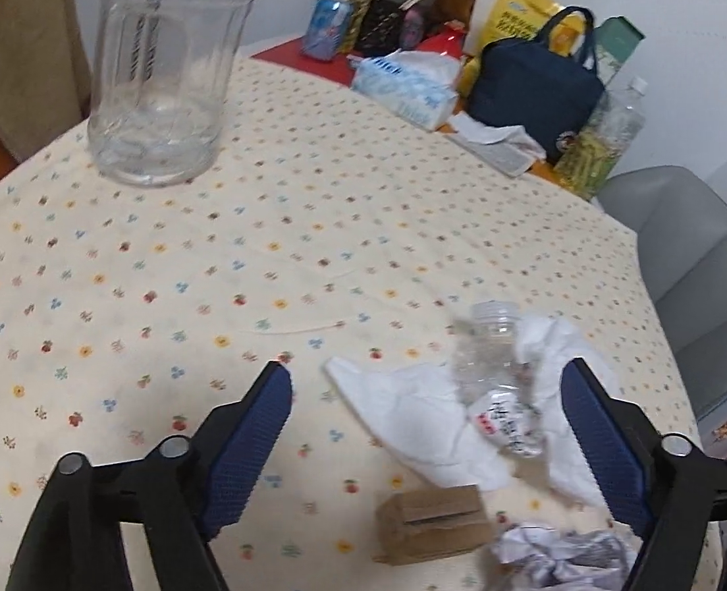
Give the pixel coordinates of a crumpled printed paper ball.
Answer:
(556,568)

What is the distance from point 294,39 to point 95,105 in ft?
1.83

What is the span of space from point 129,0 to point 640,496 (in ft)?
1.04

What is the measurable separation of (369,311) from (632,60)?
0.99 meters

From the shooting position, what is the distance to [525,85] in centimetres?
56.9

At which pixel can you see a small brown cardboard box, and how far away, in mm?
[431,522], 157 mm

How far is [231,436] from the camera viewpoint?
8.2 cm

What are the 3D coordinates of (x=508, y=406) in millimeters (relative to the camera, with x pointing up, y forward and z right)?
(-65, 215, 80)

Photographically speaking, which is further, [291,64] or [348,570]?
[291,64]

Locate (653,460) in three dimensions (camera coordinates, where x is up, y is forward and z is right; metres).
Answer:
(-0.035, 0.061, 0.056)

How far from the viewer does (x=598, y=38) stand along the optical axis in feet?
2.22

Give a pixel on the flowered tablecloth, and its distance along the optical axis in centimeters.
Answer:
(161, 298), 22.0 centimeters

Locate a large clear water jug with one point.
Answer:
(174, 60)

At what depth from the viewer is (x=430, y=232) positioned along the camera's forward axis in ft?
1.18

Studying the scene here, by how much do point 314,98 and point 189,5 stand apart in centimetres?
30.1

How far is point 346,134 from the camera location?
1.419ft

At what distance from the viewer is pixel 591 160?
0.55 m

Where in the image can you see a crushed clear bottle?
[494,370]

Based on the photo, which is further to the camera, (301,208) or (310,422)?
(301,208)

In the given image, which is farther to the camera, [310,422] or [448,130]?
[448,130]

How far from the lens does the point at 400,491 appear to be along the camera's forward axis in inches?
7.61

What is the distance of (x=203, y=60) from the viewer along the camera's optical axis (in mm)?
235
